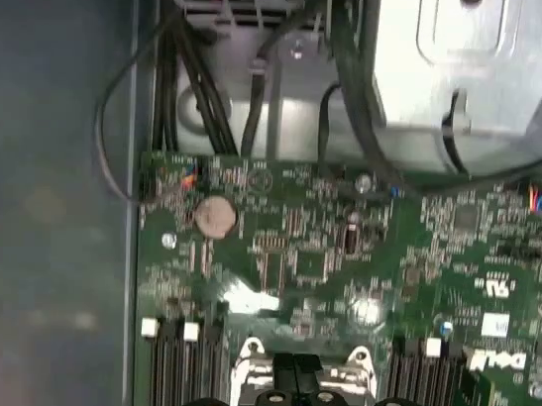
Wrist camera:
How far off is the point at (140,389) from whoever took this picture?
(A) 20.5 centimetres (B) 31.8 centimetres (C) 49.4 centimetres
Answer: (A) 20.5 centimetres
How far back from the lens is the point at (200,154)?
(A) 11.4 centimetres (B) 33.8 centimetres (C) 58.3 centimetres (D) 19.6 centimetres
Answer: (D) 19.6 centimetres
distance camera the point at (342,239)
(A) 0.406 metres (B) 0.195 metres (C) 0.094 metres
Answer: (B) 0.195 metres
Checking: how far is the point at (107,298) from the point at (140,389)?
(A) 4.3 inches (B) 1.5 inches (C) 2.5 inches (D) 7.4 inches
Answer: (C) 2.5 inches
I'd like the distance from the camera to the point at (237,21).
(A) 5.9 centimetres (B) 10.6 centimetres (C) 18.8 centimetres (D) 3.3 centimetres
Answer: (C) 18.8 centimetres
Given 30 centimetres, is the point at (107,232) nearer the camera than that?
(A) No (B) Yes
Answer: (B) Yes
